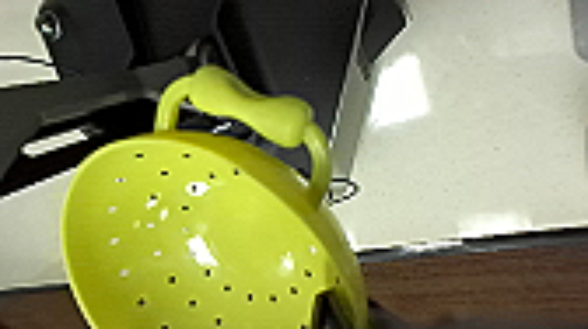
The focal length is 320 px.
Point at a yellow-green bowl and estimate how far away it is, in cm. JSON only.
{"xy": [197, 232], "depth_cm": 15.9}
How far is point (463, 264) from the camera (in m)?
0.800
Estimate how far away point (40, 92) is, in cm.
26.0
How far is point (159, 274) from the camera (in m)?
0.159
